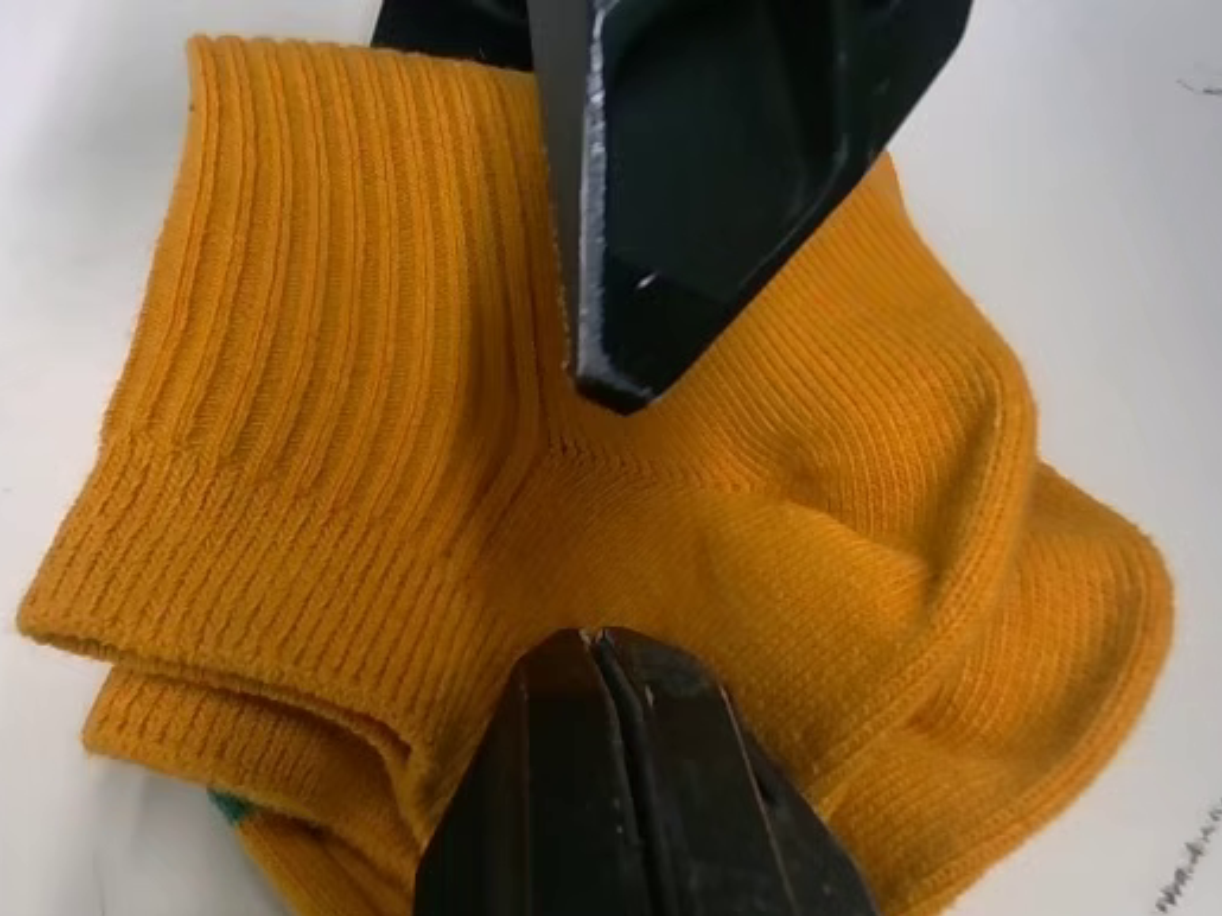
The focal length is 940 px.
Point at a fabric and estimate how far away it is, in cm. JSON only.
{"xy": [354, 492], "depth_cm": 9.6}
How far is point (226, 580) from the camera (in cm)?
8.7
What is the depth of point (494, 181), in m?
0.109
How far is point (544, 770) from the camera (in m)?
0.068
